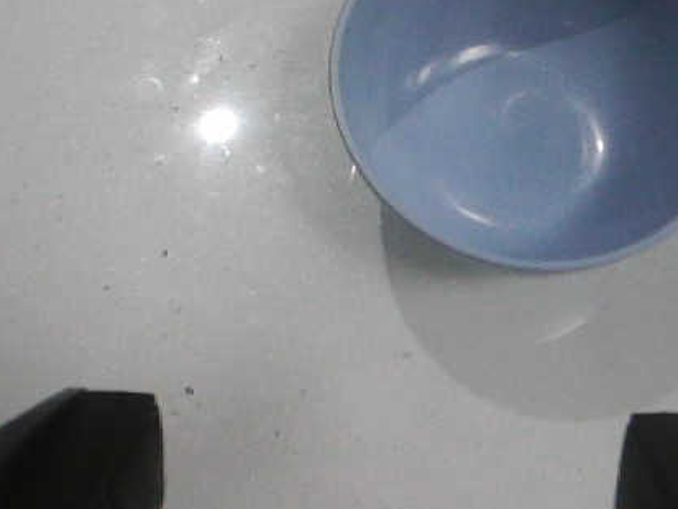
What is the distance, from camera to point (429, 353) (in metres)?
0.290

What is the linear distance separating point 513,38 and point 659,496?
259 mm

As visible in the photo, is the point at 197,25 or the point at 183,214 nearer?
the point at 183,214

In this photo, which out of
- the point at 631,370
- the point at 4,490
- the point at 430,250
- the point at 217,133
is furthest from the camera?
the point at 217,133

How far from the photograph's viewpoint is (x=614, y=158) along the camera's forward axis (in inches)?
11.85

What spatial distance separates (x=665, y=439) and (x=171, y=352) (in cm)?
22.5

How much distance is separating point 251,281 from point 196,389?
4.4 centimetres

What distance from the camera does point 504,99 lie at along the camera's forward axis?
319 mm

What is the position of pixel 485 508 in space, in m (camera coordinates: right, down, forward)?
(0.050, 0.087, 0.271)

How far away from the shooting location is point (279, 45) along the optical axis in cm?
33.8

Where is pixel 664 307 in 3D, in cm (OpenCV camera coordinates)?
(12.0, 2.0, 28.9)

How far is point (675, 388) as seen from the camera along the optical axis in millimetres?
279

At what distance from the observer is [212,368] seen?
0.295m

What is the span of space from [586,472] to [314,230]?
13.3 cm

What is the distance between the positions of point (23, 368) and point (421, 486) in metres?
0.148

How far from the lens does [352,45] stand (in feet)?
0.915

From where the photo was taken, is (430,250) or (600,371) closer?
(600,371)

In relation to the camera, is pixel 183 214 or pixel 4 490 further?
pixel 183 214

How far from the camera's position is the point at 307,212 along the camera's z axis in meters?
0.312

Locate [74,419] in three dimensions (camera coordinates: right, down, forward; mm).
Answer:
(-32, 20, 101)

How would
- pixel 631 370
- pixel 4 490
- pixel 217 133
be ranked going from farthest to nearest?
pixel 217 133 → pixel 631 370 → pixel 4 490

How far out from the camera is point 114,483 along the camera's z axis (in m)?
0.091
